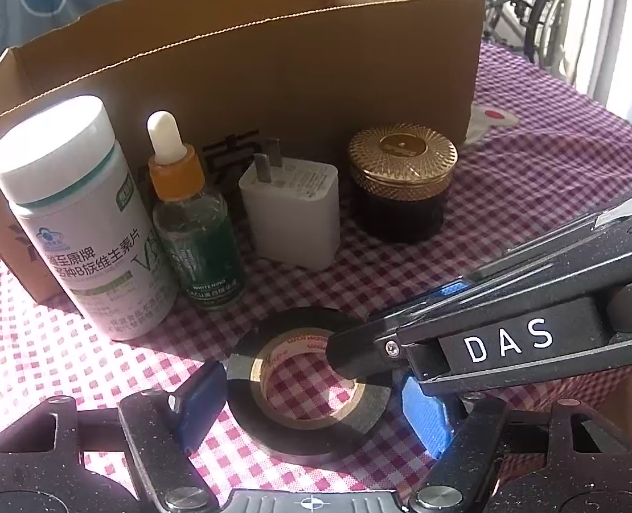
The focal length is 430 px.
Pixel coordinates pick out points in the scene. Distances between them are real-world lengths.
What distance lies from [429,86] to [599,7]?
3.308 feet

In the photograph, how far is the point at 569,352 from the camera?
0.244 ft

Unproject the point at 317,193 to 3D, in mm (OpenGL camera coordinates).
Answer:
(1, 26, -180)

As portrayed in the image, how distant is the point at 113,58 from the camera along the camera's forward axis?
1.004 feet

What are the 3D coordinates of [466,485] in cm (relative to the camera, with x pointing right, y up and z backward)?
(2.5, -3.8, -6.2)

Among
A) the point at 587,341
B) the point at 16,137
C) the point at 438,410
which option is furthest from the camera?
the point at 16,137

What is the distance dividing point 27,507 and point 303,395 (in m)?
0.125

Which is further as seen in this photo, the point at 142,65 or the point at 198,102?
the point at 198,102

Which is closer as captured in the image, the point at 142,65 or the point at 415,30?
the point at 142,65

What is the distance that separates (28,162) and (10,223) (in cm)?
7.4

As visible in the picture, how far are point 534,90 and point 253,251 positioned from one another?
313 millimetres

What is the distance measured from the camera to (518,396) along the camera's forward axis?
0.156m

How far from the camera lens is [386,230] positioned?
21.7cm

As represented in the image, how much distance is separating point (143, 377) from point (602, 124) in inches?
15.40

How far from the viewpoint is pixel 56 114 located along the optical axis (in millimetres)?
138

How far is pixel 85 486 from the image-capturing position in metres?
0.055

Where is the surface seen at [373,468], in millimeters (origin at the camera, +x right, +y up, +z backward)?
(21, -77, -142)

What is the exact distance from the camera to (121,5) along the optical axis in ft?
0.922

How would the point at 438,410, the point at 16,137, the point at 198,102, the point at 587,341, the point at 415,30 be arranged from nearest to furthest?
the point at 587,341 < the point at 438,410 < the point at 16,137 < the point at 198,102 < the point at 415,30

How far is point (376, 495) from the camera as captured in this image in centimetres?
6.1

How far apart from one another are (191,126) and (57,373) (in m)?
0.133

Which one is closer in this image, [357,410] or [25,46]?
[357,410]

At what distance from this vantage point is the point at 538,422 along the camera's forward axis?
0.085 m
